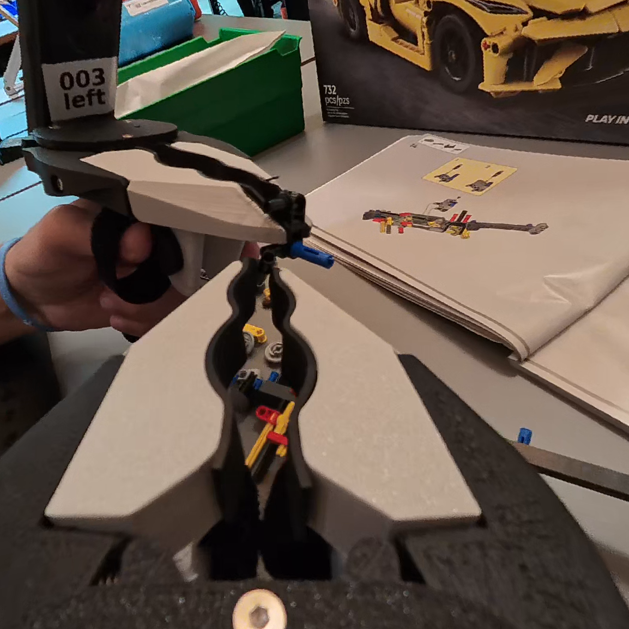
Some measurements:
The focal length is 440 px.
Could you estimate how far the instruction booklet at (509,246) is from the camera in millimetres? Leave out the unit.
320

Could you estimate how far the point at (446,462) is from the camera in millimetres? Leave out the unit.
75

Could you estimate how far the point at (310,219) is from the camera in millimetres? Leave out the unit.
401

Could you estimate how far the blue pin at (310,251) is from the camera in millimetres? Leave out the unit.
155

